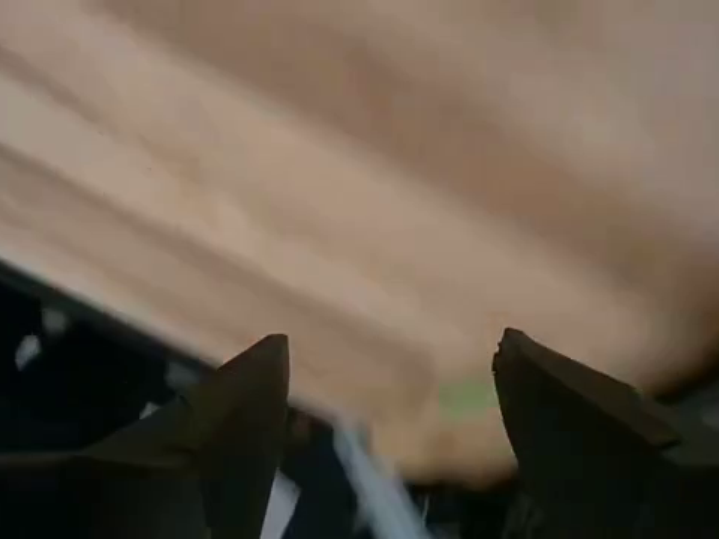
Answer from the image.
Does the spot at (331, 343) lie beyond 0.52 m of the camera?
no
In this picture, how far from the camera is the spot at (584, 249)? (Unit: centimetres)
Roughly 19.6 cm.
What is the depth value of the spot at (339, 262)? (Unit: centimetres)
Roughly 23.2 cm.
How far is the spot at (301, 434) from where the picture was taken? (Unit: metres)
Looks like 0.337 m.
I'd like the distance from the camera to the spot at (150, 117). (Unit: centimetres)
It's 20.4 cm away.
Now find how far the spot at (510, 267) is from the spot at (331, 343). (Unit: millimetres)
109 mm or so.
